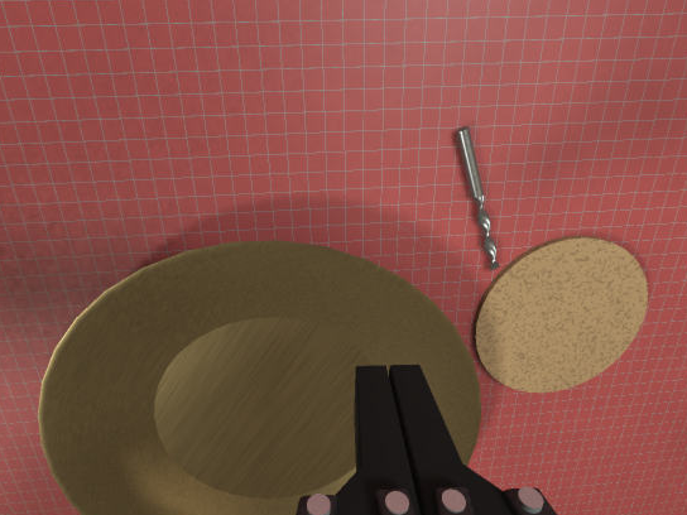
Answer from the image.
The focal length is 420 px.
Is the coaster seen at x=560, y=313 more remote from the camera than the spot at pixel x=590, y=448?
No
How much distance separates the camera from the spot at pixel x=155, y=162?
~7.2 inches
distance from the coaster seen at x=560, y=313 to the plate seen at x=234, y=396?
~7.2 inches
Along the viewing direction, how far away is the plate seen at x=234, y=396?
~9.0 inches
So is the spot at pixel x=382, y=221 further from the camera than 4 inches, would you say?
Yes
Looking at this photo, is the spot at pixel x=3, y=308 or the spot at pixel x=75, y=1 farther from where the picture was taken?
The spot at pixel x=3, y=308
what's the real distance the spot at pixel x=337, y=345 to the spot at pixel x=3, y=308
~6.5 inches
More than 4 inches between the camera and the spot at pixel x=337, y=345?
Yes
